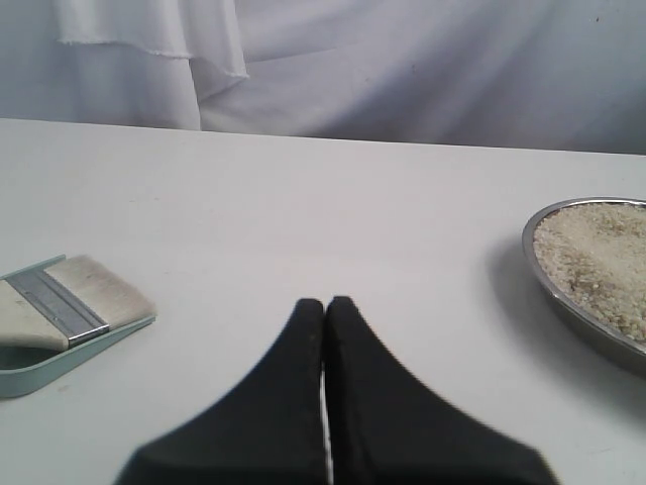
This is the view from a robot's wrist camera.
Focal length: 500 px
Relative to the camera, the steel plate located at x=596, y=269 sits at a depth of 39.1 cm.
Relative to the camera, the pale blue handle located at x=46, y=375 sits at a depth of 32.5 cm.
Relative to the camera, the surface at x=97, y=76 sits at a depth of 74.4 cm.
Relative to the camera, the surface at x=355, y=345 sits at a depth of 9.5 cm.
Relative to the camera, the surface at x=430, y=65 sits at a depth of 78.4 cm.
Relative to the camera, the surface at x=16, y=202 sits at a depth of 51.5 cm.
